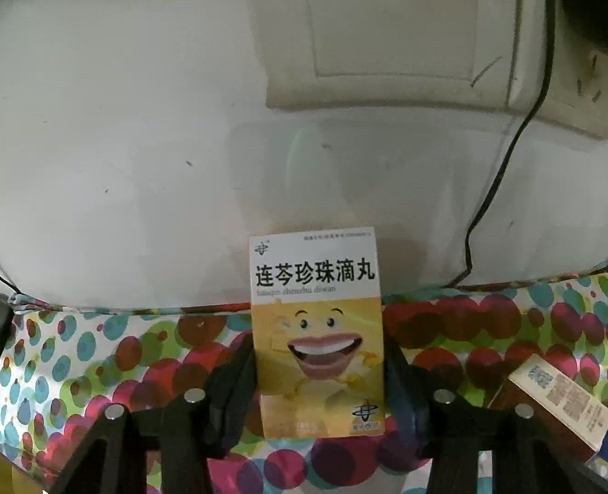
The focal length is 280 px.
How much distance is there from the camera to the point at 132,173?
10.0cm

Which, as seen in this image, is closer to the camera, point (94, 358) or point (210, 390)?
point (210, 390)

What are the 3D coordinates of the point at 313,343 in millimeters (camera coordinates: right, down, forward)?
(3, 35, 100)

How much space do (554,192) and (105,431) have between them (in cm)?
20.6

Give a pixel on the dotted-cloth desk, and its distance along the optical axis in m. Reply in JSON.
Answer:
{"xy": [485, 334], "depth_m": 0.134}

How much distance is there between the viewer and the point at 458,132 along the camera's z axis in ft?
0.285

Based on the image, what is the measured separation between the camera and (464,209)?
0.114 m

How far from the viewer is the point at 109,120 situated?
0.268ft

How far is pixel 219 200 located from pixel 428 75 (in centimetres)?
9.1

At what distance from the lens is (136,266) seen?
0.474 ft

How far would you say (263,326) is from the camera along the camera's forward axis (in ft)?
0.338

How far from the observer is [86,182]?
101 millimetres

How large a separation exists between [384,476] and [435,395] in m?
0.066

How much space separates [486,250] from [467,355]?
0.194 ft

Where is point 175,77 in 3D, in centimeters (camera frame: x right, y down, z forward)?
(-4.3, -5.6, 7.4)

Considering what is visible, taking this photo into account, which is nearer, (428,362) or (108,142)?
(108,142)

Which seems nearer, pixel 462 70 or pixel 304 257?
pixel 462 70

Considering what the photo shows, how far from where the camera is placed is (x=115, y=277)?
15.2 cm
